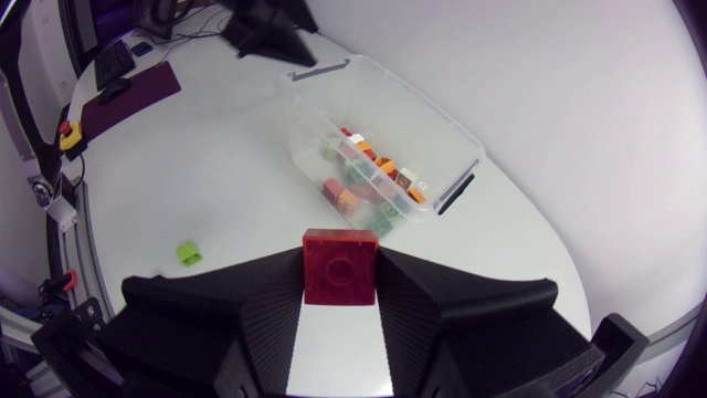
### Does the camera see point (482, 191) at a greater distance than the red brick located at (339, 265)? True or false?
true

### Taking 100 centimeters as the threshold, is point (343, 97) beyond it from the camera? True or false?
false

